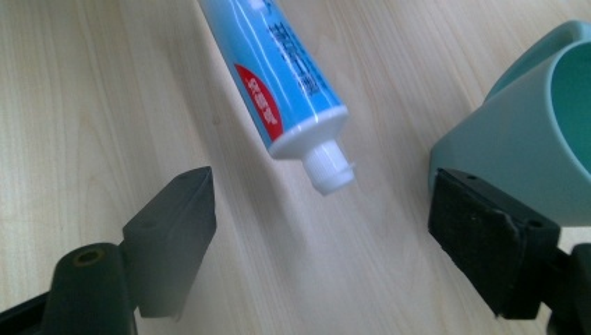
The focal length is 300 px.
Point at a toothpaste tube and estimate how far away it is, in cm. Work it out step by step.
Position in the image: (296, 108)
Edge pixels: (247, 106), (318, 70)
Apparent size = sqrt((318 - 247)**2 + (106 - 70)**2) = 80 px
Actual size ~ 3.1 cm
Depth = focal length * actual size / apparent size = 300 * 3.1 / 80 = 11.6 cm
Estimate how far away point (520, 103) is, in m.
0.144
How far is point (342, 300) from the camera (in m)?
0.188
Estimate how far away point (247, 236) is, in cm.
18.8
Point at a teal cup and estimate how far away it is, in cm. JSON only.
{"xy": [520, 143], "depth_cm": 14.1}
